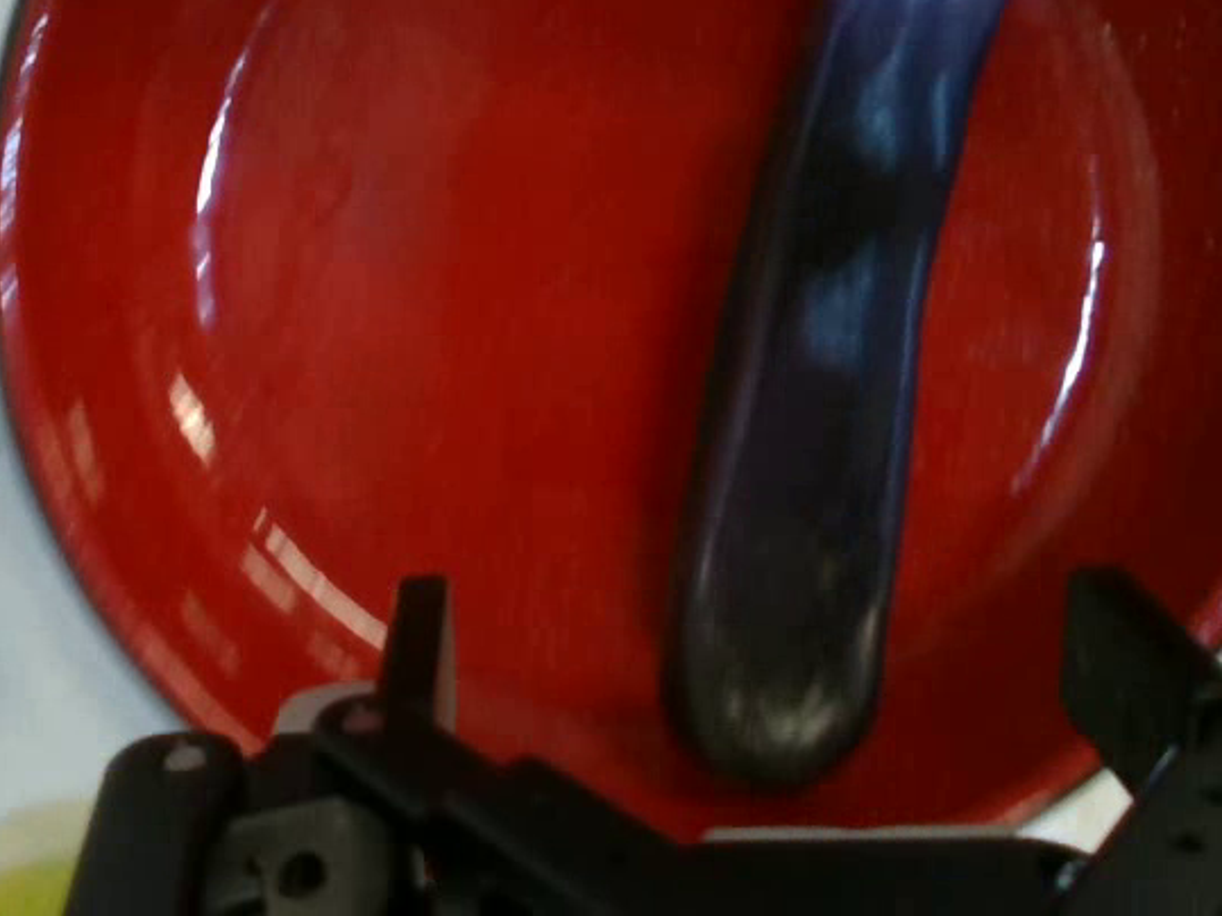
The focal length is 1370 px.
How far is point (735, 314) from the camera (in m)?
0.257
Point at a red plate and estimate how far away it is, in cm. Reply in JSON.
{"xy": [112, 282], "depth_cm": 27.1}
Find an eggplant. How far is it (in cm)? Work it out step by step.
Position in the image: (835, 350)
Edges: (736, 270), (920, 308)
Span in pixels = √((920 − 736)² + (308 − 270)²) = 188 px
Actual span ≈ 3.4 cm
Depth = focal length × actual span / span in pixels = 1370 × 3.4 / 188 = 24.8 cm
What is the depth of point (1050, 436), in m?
0.271
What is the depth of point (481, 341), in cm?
28.1
